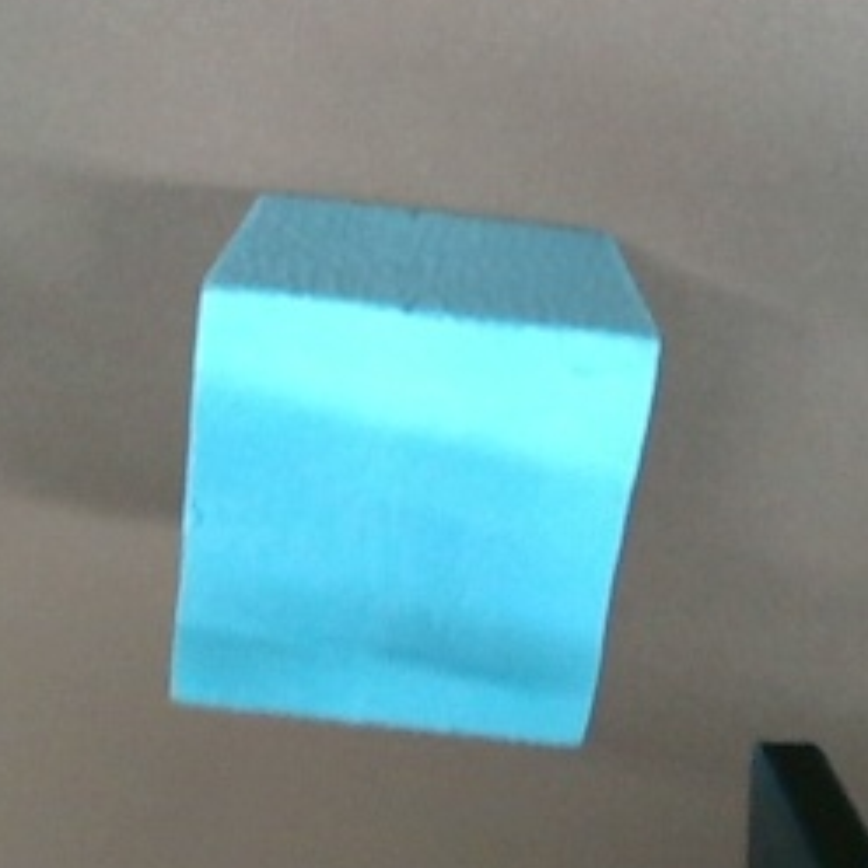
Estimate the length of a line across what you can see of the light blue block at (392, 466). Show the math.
Actual size: about 5.8 cm
Endpoints: (191, 443), (629, 495)
Apparent size = sqrt((629 - 191)^2 + (495 - 443)^2) = 441 px
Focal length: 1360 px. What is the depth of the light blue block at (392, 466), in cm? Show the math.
Depth = focal length * actual size / apparent size = 1360 * 5.8 / 441 = 17.9 cm
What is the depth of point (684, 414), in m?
0.239
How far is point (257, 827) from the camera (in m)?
0.264
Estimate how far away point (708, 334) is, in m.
0.235
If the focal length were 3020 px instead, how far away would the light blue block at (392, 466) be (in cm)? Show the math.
Depth = focal length * actual size / apparent size = 3020 * 5.8 / 441 = 39.7 cm
